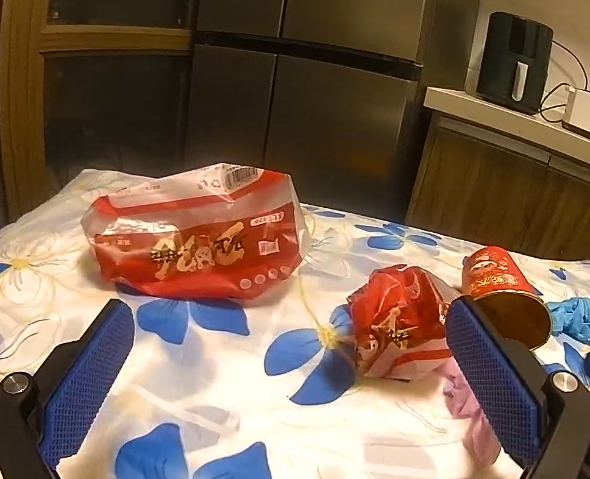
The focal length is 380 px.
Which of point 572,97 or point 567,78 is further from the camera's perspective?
point 567,78

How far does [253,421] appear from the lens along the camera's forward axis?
185 millimetres

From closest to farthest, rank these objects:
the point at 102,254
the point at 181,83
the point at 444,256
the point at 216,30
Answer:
the point at 102,254
the point at 444,256
the point at 216,30
the point at 181,83

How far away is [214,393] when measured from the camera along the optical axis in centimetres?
19.5

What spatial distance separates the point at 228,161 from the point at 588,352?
39.85 inches

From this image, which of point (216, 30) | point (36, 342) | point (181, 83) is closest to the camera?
point (36, 342)

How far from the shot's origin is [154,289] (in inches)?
9.85

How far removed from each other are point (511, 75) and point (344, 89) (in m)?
0.556

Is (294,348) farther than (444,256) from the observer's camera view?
No

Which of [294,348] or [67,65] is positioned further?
[67,65]

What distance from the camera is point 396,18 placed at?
2.244 feet

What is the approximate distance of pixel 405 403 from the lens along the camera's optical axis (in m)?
0.210

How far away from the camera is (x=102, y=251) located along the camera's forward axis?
23.4cm

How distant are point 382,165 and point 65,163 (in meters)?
0.882

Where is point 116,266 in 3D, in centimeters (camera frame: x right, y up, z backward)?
(-12.2, -2.0, -23.8)

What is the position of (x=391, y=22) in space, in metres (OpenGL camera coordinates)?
(0.212, 0.460, -0.694)

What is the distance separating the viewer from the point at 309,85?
85.5 centimetres

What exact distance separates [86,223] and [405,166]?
0.786 metres

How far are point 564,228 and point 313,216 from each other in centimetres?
69.9

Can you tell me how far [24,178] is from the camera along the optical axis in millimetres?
822

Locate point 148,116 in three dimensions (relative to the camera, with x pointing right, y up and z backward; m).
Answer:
(-0.486, 0.397, -1.129)

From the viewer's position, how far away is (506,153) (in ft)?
2.531

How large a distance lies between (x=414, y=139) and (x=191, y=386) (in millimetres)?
816
